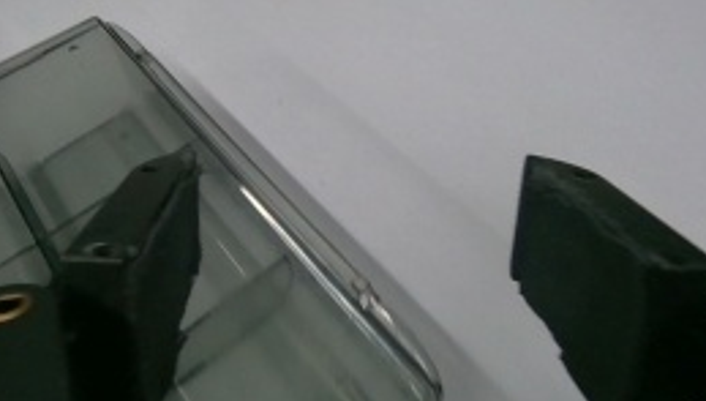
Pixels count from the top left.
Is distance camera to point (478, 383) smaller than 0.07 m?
no
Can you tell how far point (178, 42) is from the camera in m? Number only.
0.274
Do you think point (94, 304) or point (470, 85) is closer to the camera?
point (94, 304)
